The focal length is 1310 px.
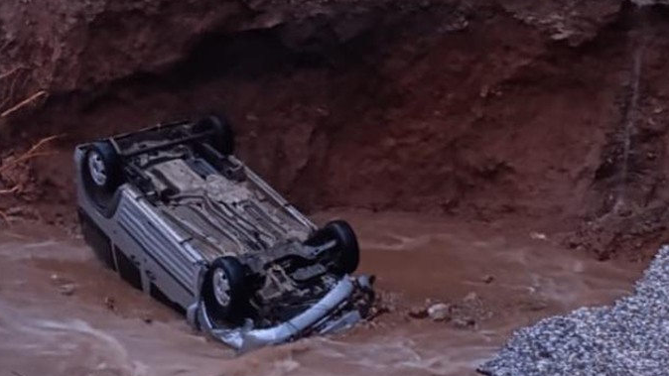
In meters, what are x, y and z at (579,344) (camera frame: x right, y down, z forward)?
(1.10, 0.70, 5.90)

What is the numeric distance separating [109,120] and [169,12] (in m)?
1.19

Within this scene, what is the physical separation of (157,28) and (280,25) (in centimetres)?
110

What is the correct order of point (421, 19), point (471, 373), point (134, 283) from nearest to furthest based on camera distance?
1. point (471, 373)
2. point (134, 283)
3. point (421, 19)

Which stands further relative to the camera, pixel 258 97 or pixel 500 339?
pixel 258 97

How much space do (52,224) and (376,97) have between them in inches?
125

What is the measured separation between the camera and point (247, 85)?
40.2ft

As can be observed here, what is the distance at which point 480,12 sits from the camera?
38.8ft

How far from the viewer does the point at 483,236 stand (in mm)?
11620

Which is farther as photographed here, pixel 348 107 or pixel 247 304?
pixel 348 107

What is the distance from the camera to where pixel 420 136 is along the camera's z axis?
40.1 feet

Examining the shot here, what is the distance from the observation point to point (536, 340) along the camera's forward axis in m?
5.94

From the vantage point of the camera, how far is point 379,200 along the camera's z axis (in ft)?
40.3

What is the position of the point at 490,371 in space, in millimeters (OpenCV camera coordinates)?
(679, 797, 5714)

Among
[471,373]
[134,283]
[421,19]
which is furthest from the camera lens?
[421,19]

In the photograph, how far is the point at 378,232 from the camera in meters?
11.8

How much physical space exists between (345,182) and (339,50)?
4.13 feet

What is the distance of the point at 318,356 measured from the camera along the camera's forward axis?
8.39 metres

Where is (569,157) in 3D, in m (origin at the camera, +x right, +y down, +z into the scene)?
(2.10, -0.28, 11.72)

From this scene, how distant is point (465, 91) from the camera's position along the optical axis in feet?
39.6

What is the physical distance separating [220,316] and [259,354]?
56 cm

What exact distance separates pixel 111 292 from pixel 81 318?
1.93 ft

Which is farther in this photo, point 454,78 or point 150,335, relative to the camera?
point 454,78
